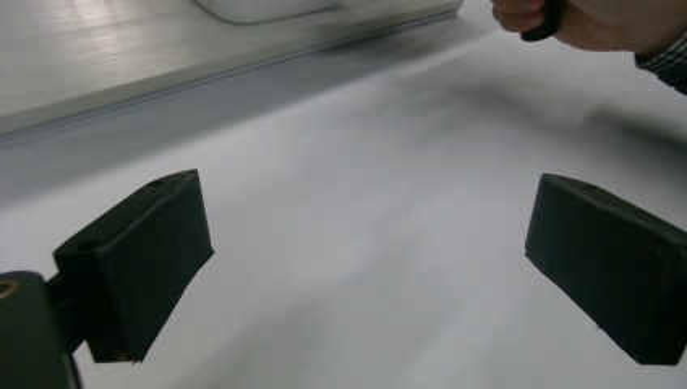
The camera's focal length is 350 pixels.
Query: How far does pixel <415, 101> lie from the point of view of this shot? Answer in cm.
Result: Around 26 centimetres
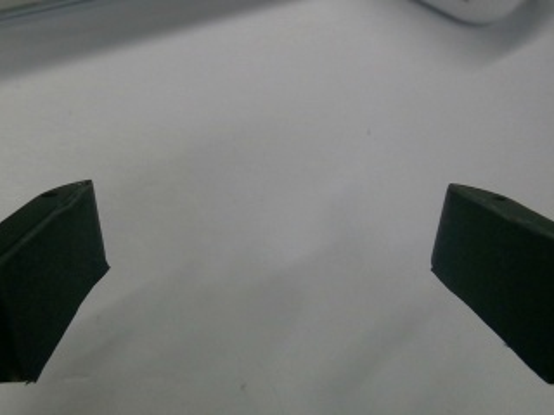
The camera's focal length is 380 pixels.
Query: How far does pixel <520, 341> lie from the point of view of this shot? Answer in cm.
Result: Around 8 centimetres
